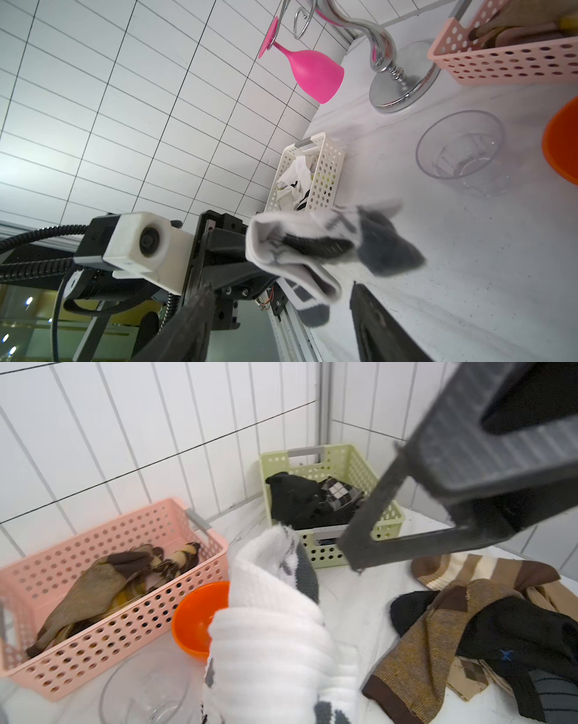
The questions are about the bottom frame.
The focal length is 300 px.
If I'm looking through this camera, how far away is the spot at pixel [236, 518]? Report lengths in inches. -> 24.2 inches
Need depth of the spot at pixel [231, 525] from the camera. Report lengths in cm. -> 59.9 centimetres
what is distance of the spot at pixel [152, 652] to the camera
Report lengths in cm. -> 37.8 centimetres
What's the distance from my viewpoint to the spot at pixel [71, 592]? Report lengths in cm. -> 35.4 centimetres
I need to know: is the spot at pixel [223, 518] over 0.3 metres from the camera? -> Yes
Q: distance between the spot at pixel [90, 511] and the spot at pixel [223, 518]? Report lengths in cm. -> 24.4 centimetres
